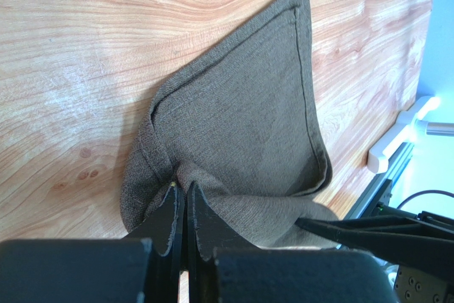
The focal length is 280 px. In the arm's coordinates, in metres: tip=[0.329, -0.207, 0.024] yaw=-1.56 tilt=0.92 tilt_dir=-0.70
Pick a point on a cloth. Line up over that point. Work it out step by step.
Cloth: pixel (229, 136)
Where the gripper would land: (165, 181)
Error right in the picture ~ 0.055 m
Error up in the picture ~ 0.022 m
Picture right, in the arm's axes = (cos(yaw), sin(yaw)) = (cos(-1.56), sin(-1.56)) = (0.011, -1.000)
Picture up, in the arm's axes = (-sin(yaw), cos(yaw)) = (1.000, 0.011)
Move = error right * picture right + error up * picture up = 0.055 * (0.011, -1.000) + 0.022 * (1.000, 0.011) = (0.023, -0.055) m
Goal = tip + move = (0.329, -0.207) + (0.023, -0.055) = (0.352, -0.262) m
Distance to move = sqrt(0.023**2 + (-0.055)**2) = 0.060 m
Lined up before moving (within 0.02 m)? 0.060 >= 0.02, so no
